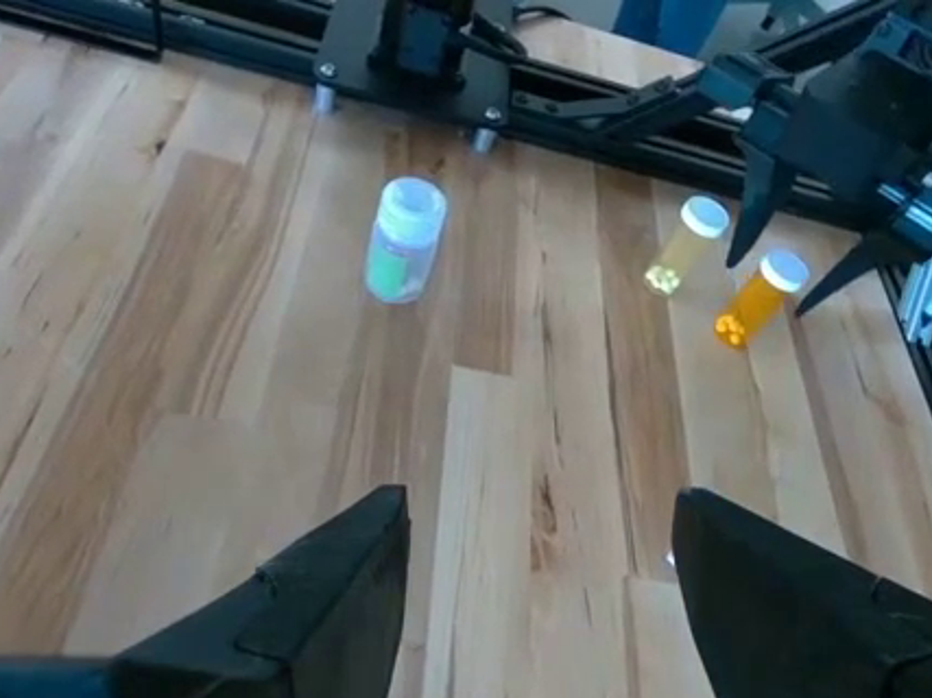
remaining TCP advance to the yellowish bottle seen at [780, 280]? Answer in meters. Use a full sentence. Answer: The remaining forward travel before the fingers are even with the yellowish bottle seen at [780, 280] is 0.30 m.
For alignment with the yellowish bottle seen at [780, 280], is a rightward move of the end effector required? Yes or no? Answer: yes
